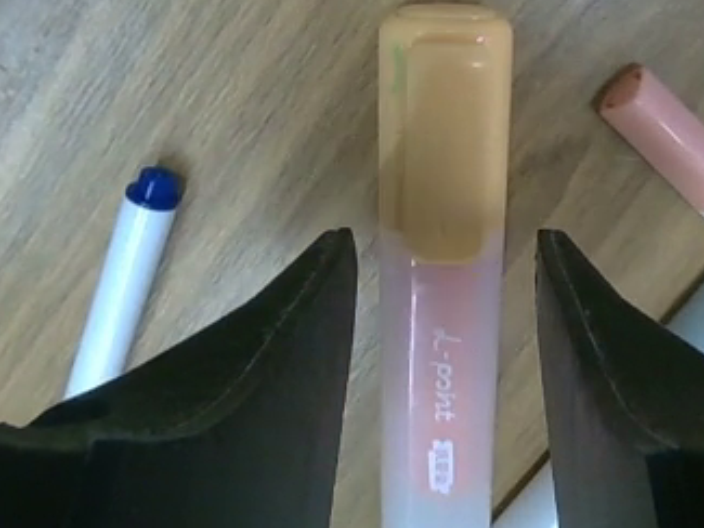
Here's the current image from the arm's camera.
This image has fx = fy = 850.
How far would the fingers have to move in a straight line to touch the blue-capped marker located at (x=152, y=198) (inches)?
The gap between the jaw tips and the blue-capped marker is about 2.2 inches.
hand lined up w/ the highlighter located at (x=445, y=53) to within 0.6 inches? (yes/no)
no
left or right for the orange-pink cap
To grasp the orange-pink cap, the jaws have to slide right.
Please estimate how far the orange-pink cap lies ahead of the gripper tips along its pointing axis. Answer in inches.
The along-axis distance from the fingertips to the orange-pink cap works out to 1.0 inches.
How much reach is still needed along the approach axis to get level with the highlighter (inches)?
The remaining forward travel before the fingers are even with the highlighter is 0.9 inches.
